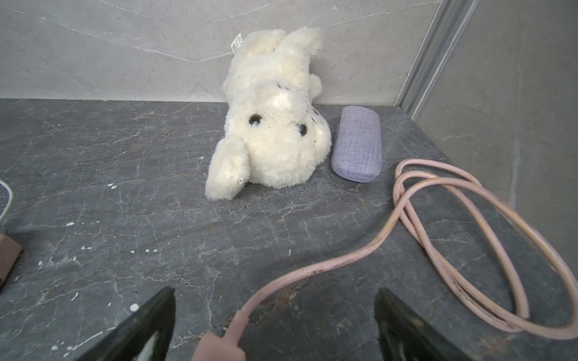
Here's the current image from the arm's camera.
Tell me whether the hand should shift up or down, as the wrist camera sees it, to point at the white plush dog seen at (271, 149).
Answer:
up
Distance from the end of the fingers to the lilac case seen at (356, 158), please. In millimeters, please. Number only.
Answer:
201
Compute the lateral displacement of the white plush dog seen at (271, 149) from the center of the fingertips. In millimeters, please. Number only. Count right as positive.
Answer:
-9
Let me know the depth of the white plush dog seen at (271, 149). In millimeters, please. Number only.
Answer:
210
